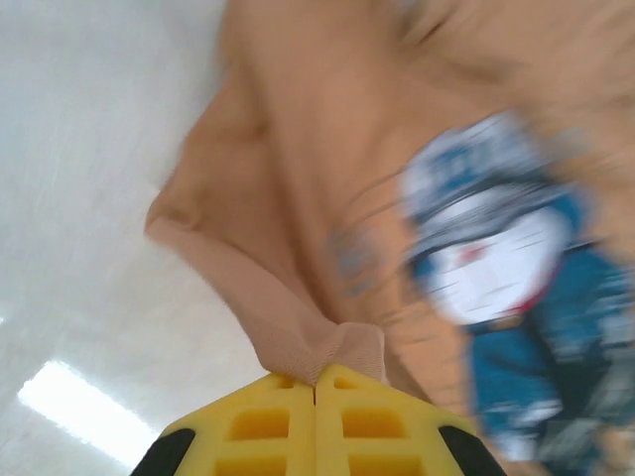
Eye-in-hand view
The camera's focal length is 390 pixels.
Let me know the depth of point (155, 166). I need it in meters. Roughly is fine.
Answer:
0.21
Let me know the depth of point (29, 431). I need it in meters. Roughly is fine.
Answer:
0.20
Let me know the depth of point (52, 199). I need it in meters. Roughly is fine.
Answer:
0.20
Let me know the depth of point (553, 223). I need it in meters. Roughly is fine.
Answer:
0.29
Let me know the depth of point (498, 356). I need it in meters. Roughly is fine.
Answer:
0.30
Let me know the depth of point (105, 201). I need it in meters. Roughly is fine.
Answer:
0.21
